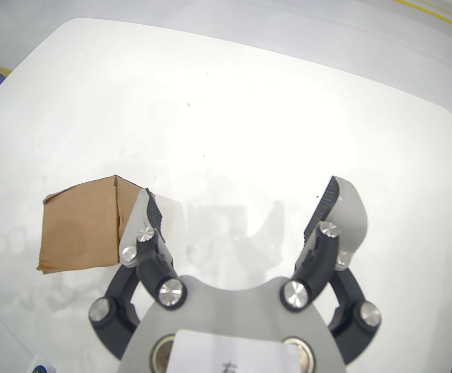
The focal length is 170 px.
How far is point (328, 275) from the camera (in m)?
0.069
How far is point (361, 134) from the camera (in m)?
0.263
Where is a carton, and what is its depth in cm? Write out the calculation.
Pixel: (79, 225)
Edges: (85, 268), (93, 180)
Apparent span = √((93 - 85)² + (268 - 180)²) = 88 px
Real span ≈ 8.0 cm
Depth = focal length × real span / apparent span = 170 × 8.0 / 88 = 15.5 cm
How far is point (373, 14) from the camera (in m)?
1.419
